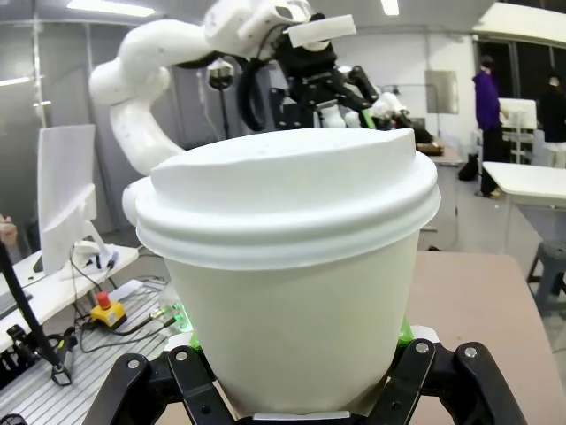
straight-line distance the spot at pixel (54, 375) to the held cup at (292, 257) - 0.81 m
depth order the spot at pixel (19, 115) vs the spot at pixel (456, 236) - farther - The spot at pixel (456, 236)
which nearer the held cup at (292, 257) or the spot at pixel (523, 361) - The held cup at (292, 257)
distance camera to the spot at pixel (54, 375) - 0.55 m
